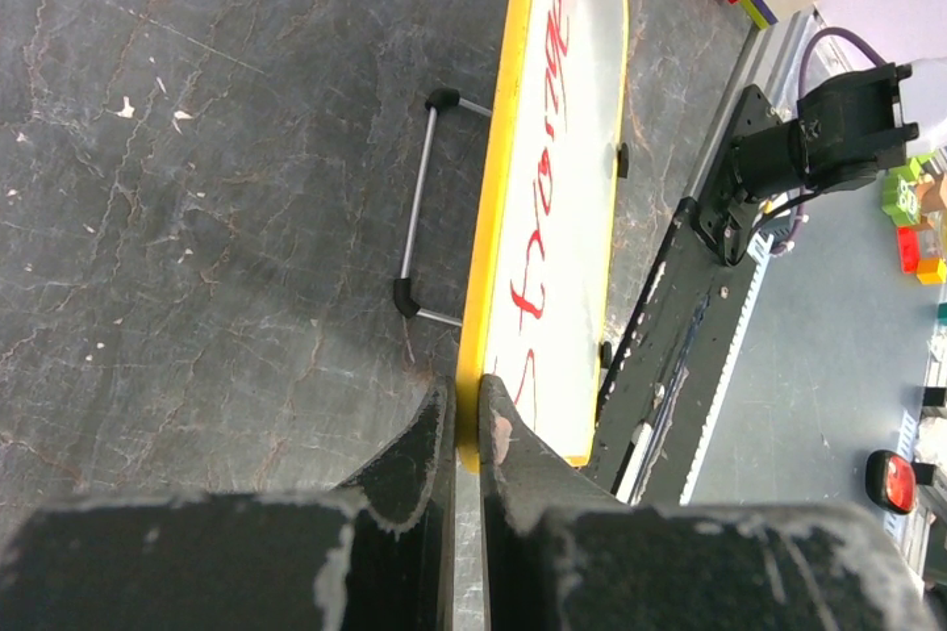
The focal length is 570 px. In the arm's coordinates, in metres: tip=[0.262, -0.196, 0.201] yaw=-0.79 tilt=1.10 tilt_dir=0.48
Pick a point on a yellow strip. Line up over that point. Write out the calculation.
Yellow strip: pixel (510, 65)
Going straight down, the gripper lands at: (293, 393)
Gap right in the image ≈ 0.009 m
Gap up in the image ≈ 0.090 m
Image right, in the arm's axes = (cos(yaw), sin(yaw)) = (cos(-0.79), sin(-0.79)) = (0.704, -0.710)
Image up, in the arm's axes = (-sin(yaw), cos(yaw)) = (0.710, 0.704)
Move = gap right * image right + gap up * image up = 0.009 * (0.704, -0.710) + 0.090 * (0.710, 0.704) = (0.070, 0.057) m
Target = tip + move = (0.262, -0.196) + (0.070, 0.057) = (0.332, -0.139) m
Distance to move = sqrt(0.070^2 + 0.057^2) = 0.090 m
Lined up before the move (within 0.02 m)? 0.090 >= 0.02, so no
